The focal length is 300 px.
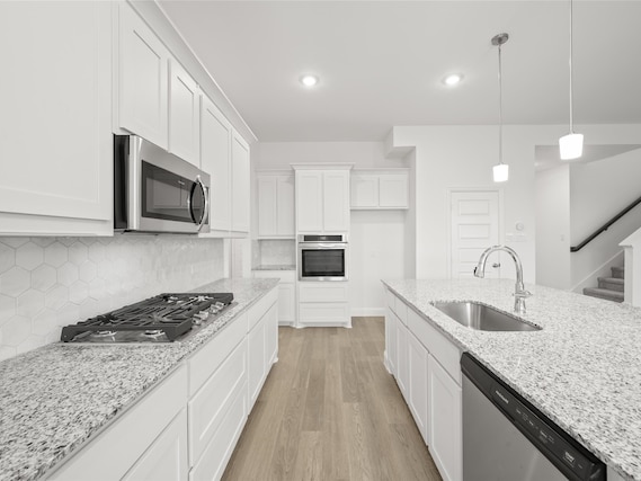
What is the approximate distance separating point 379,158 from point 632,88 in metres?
3.04

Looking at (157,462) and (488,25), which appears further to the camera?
(488,25)

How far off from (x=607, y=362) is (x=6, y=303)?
2054 mm

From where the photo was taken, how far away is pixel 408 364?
2.09 metres

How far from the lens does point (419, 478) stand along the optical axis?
164 cm

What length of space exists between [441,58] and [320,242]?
2.67m

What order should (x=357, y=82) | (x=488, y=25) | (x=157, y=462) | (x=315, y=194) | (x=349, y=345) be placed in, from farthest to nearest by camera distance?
(x=315, y=194) > (x=349, y=345) > (x=357, y=82) > (x=488, y=25) > (x=157, y=462)

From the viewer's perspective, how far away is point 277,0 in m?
2.04

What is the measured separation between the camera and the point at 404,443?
191 centimetres

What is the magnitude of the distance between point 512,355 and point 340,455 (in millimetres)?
1315

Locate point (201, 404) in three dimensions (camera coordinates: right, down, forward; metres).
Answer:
(-0.51, 0.71, 1.29)

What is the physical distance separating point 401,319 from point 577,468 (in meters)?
1.64

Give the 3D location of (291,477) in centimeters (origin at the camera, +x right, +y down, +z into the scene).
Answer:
(-16, 132, 167)

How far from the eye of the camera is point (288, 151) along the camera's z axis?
5037 millimetres

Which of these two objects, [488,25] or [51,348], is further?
[488,25]

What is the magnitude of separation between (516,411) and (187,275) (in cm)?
233

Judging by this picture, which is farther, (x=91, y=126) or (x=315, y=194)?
(x=315, y=194)

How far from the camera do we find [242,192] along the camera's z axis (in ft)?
9.40

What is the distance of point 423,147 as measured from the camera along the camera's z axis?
4.30 metres

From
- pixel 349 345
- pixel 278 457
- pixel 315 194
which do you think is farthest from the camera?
pixel 315 194

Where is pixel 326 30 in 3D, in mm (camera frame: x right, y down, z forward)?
(43, -1632, 2332)

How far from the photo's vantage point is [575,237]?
603cm

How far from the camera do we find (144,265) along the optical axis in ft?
6.26
